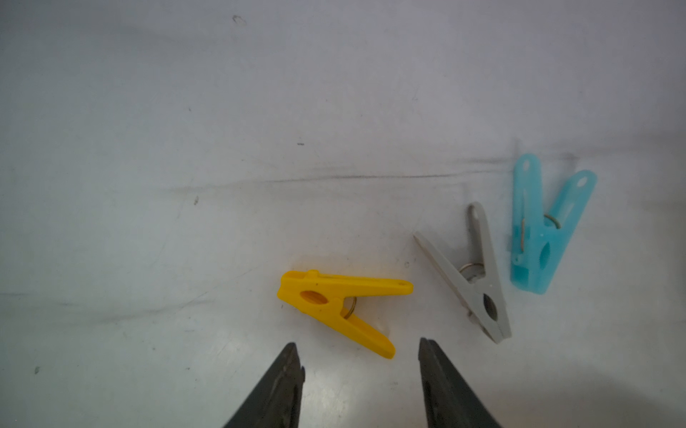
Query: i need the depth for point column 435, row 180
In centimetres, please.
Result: Roughly 11.2 centimetres.
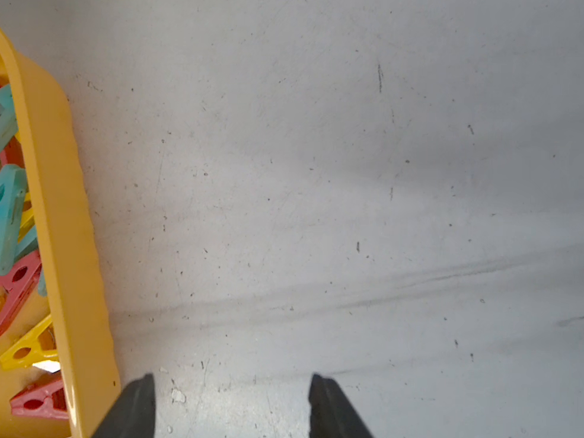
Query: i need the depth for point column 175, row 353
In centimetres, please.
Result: Roughly 23.0 centimetres.
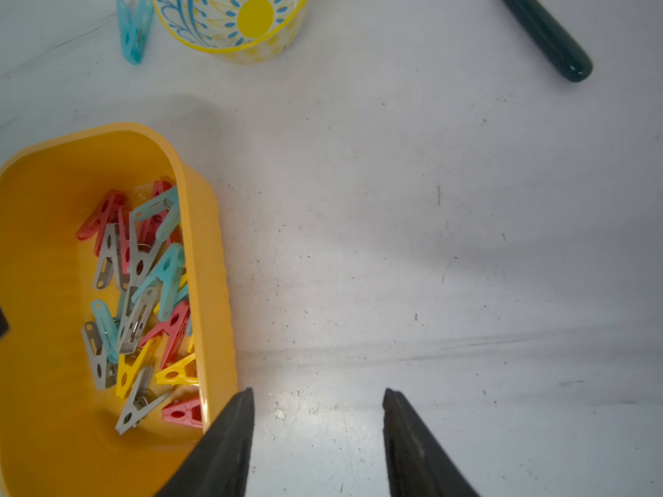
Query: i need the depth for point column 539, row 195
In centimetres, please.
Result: Roughly 20.2 centimetres.
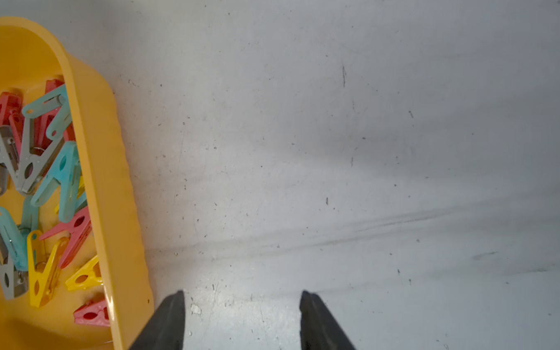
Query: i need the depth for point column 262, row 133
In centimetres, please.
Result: Roughly 20.9 centimetres.
